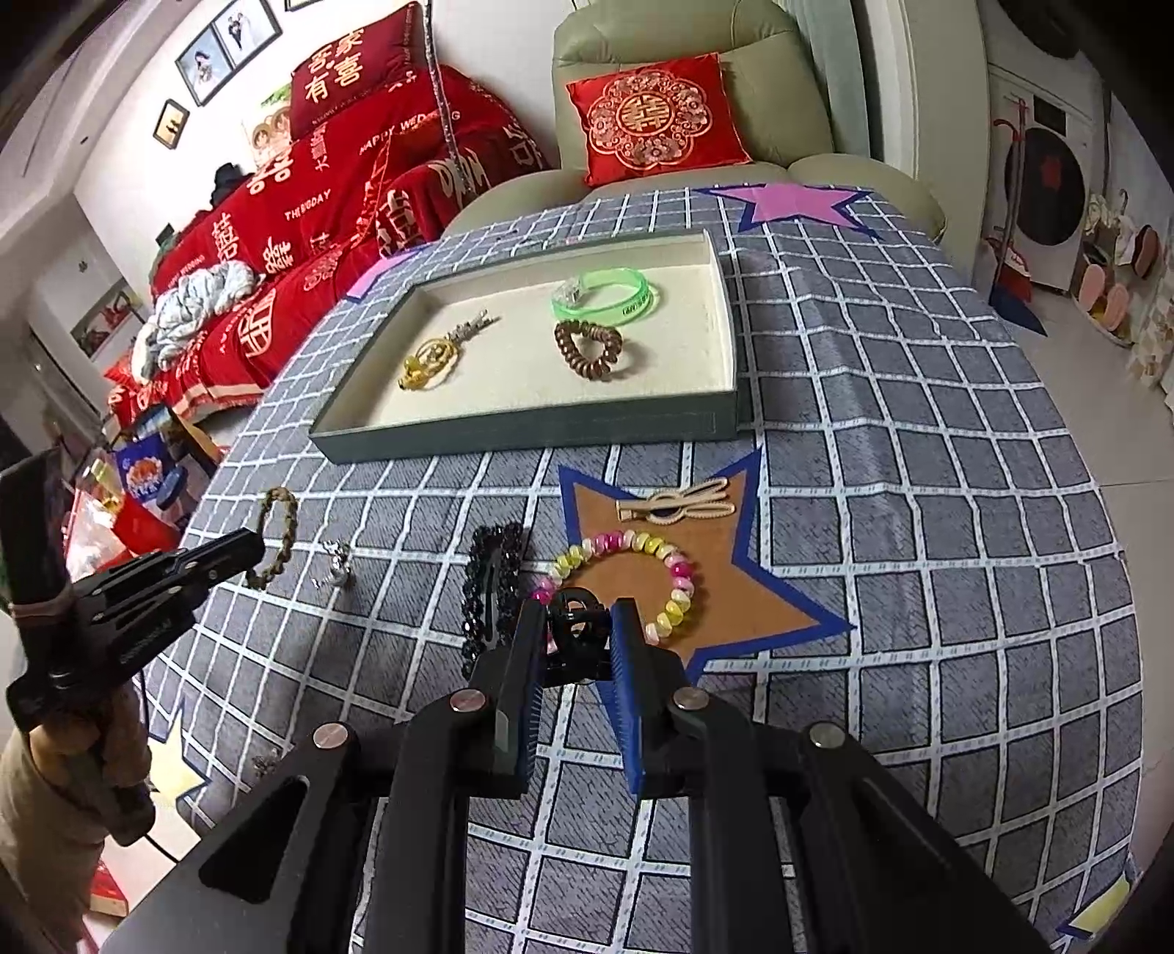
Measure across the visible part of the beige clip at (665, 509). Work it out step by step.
Actual size ≈ 5.4 cm
Opposite edges: (620, 520), (727, 495)
Size in pixels = √((727 − 620)² + (520 − 495)²) = 110 px
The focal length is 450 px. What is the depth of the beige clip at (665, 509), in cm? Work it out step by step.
Depth = focal length × actual size / size in pixels = 450 × 5.4 / 110 = 22.1 cm
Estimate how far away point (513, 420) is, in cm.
24.1
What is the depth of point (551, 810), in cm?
14.9
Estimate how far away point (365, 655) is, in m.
0.21
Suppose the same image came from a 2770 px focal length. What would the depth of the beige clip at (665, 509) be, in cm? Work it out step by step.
Depth = focal length × actual size / size in pixels = 2770 × 5.4 / 110 = 136.0 cm
